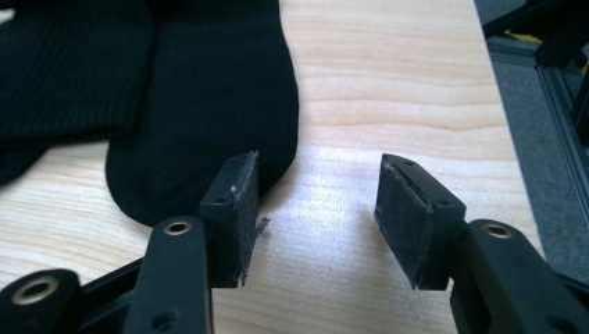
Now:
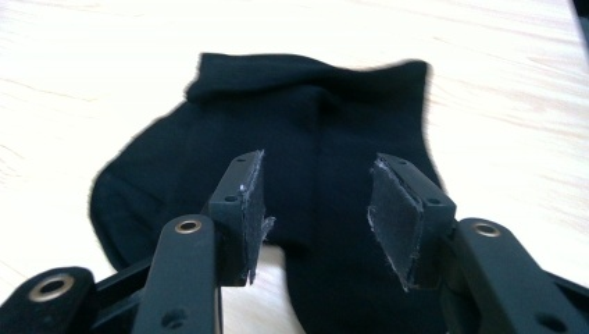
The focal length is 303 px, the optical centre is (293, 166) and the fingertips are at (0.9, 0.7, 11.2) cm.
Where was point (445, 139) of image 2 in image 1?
[306, 21]
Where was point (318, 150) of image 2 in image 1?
[155, 45]
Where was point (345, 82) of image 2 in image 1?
out of view
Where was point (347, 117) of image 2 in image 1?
[196, 11]
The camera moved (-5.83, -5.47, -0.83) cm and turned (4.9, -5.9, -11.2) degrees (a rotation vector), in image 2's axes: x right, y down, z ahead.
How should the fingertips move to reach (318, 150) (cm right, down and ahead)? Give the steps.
Match in image 1: (155, 45)
Lens distortion: small
With the camera's turn undone = (155, 45) rotated by (-4.9, 5.9, 11.2) degrees = (216, 58)
Shift in x = 216 - 318 = -102 px
Pixels from centre = 216 - 293 = -77 px
Depth = (focal length * move right - pixels from centre * move ahead) / shift = (303 * (-5.83) - (-77) * (-0.83)) / (-102) = (-1766.49 - 63.91) / (-102) = -1830.4 / (-102) = 17.9 cm
Right of the camera = (x - centre x) * depth / focal length = (318 - 293) * 17.9 / 303 = 1.5 cm
Down from the camera = (y - centre y) * depth / focal length = (150 - 166) * 17.9 / 303 = -0.9 cm
Offset = (right, down, depth) - fingertips = (1.5, -0.9, 17.9) - (0.9, 0.7, 11.2) = (0.6, -1.6, 6.7) cm
Is that point where the fingertips would close? no
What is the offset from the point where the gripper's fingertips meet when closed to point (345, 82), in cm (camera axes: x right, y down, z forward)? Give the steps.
Match in image 1: out of view, so can't triangulate
Estimated depth ~ 19.6 cm
Right of the camera = (x - centre x) * depth / focal length = (345 - 293) * 19.6 / 303 = 3.4 cm
Down from the camera = (y - centre y) * depth / focal length = (82 - 166) * 19.6 / 303 = -5.4 cm
Offset = (right, down, depth) - fingertips = (3.4, -5.4, 19.6) - (0.9, 0.7, 11.2) = (2.5, -6.1, 8.4) cm
Is that point where the fingertips would close? no
